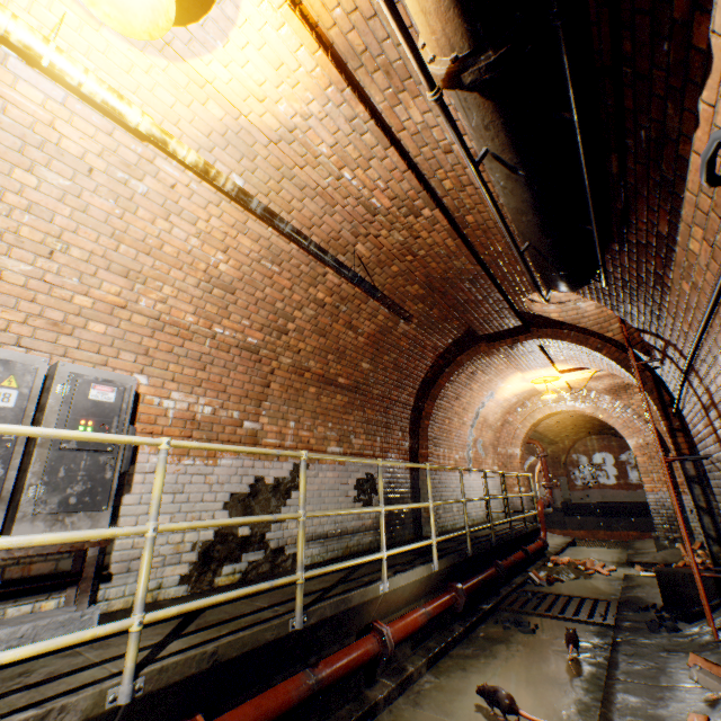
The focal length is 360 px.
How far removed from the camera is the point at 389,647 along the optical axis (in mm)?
3527

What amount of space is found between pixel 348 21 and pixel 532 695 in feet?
19.1

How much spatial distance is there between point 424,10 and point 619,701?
16.5 feet

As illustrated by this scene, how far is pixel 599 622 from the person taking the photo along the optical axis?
16.9ft

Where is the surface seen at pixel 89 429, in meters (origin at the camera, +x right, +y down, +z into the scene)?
(-2.17, 0.55, 2.88)

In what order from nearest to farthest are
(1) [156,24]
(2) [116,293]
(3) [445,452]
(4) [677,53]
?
(4) [677,53], (1) [156,24], (2) [116,293], (3) [445,452]

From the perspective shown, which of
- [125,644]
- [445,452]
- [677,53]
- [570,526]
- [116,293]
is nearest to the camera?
[677,53]

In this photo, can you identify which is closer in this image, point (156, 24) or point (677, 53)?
point (677, 53)

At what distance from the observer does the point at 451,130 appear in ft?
5.77

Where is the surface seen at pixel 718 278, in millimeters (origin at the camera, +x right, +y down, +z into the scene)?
(2147, -490, 2164)

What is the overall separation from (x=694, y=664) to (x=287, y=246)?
18.4ft

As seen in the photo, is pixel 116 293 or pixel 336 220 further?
pixel 336 220

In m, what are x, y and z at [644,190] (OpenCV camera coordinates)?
(1.90, -1.13, 2.41)

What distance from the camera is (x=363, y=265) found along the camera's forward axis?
4.84 m

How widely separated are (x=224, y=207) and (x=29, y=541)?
119 inches

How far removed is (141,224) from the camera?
10.7ft

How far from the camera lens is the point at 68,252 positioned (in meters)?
3.01

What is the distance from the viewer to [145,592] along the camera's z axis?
2027mm

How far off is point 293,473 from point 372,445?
6.60 ft

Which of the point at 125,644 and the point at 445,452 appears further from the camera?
the point at 445,452

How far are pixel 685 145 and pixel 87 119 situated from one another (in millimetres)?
3853

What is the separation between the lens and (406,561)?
15.8 ft

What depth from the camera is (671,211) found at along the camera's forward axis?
7.61 feet
